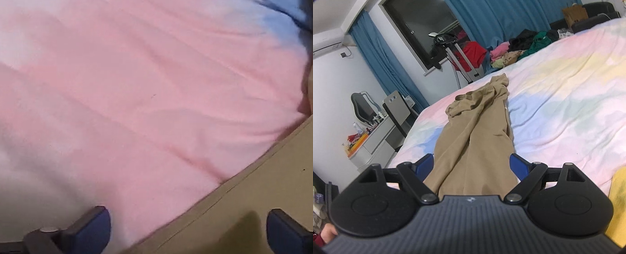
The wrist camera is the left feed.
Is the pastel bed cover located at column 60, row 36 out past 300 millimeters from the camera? No
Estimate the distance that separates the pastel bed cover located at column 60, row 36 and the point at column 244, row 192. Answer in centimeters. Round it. 14
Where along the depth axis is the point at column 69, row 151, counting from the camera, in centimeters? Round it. 17
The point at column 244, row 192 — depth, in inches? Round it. 7
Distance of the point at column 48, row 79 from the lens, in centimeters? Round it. 18
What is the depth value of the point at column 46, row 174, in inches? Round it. 6
